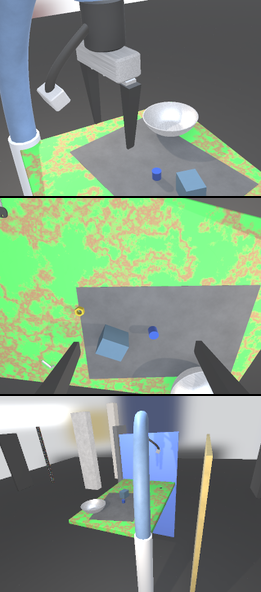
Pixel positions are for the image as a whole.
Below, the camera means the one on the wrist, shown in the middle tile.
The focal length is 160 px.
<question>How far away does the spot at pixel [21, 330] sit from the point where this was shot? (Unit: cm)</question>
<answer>39.8</answer>
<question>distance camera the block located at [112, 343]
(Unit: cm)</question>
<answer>35.4</answer>
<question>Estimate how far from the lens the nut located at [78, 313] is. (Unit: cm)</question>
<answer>37.6</answer>
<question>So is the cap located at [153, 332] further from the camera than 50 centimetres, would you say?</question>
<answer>No.</answer>
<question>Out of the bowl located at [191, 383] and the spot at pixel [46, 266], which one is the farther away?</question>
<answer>bowl located at [191, 383]</answer>
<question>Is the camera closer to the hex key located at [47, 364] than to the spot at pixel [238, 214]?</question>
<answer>No.</answer>
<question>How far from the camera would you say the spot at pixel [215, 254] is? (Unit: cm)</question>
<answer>33.6</answer>
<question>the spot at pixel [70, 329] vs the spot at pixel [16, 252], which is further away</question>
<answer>spot at pixel [70, 329]</answer>
